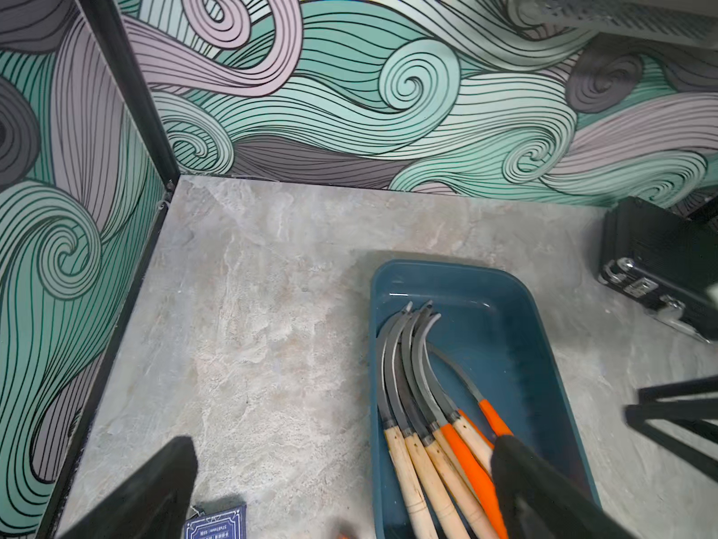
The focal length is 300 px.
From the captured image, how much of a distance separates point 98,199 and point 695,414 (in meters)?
0.677

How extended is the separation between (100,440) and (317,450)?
0.854ft

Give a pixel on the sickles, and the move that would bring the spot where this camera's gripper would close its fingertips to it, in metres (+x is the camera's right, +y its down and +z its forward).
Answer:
[429,421], offset (0.098, 0.137, 0.311)

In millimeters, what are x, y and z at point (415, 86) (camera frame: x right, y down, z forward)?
(90, -275, 496)

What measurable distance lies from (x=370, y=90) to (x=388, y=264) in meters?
0.272

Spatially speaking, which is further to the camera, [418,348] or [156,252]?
[156,252]

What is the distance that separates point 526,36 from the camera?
45.2cm

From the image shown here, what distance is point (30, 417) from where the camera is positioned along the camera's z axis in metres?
0.314

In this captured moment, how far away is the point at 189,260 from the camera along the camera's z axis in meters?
0.480

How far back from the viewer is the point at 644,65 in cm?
49.0

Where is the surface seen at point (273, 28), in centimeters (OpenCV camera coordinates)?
(-12.2, -32.0, 42.6)

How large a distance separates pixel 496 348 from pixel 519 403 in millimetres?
76

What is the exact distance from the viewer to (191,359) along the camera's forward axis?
40.5 cm

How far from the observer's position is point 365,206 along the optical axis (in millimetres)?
596

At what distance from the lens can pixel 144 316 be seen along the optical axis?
0.425 m

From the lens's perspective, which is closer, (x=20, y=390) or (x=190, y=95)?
(x=20, y=390)

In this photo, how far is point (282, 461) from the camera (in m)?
0.362

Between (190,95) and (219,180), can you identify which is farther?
(219,180)
